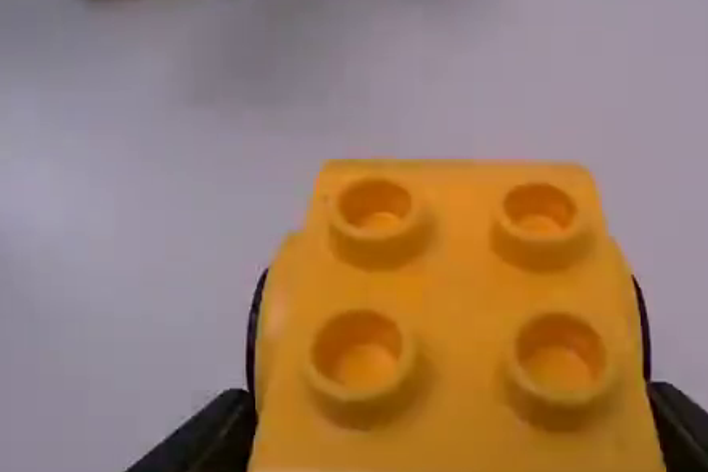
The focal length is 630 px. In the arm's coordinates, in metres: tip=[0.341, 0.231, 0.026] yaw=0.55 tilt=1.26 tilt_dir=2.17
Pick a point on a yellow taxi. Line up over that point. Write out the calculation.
Yellow taxi: at (455, 419)
Where the gripper would land: (454, 423)
Gap right in the image ~ 0.005 m
Gap up in the image ~ -0.013 m
Image right, in the arm's axes = (cos(yaw), sin(yaw)) = (cos(0.55), sin(0.55)) = (0.853, 0.523)
Image up, in the arm's axes = (-sin(yaw), cos(yaw)) = (-0.523, 0.853)
Move = gap right * image right + gap up * image up = 0.005 * (0.853, 0.523) + (-0.013) * (-0.523, 0.853) = (0.011, -0.008) m
Goal = tip + move = (0.341, 0.231) + (0.011, -0.008) = (0.352, 0.223) m
Distance to move = sqrt(0.011**2 + (-0.008)**2) = 0.014 m
Lined up already (within 0.02 m)? 0.014 < 0.02, so yes
